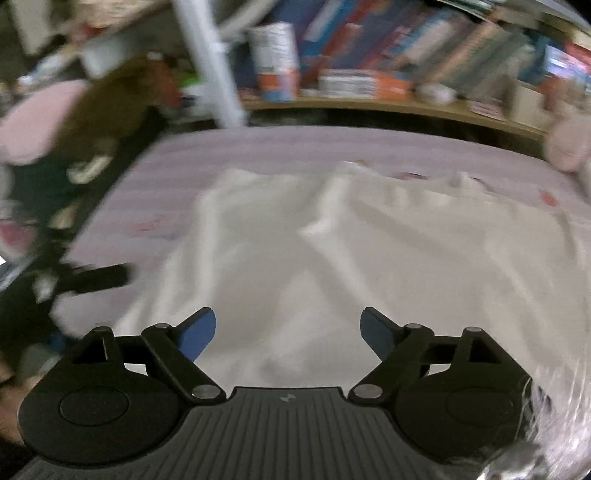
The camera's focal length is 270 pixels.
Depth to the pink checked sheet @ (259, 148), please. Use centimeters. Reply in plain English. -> I'd estimate 42.7 centimeters.
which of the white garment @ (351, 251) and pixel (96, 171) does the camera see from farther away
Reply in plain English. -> That's pixel (96, 171).
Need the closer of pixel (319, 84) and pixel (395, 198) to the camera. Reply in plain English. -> Pixel (395, 198) is closer to the camera.
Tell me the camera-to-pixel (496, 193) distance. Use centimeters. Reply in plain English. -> Roughly 28.9 centimeters from the viewpoint.
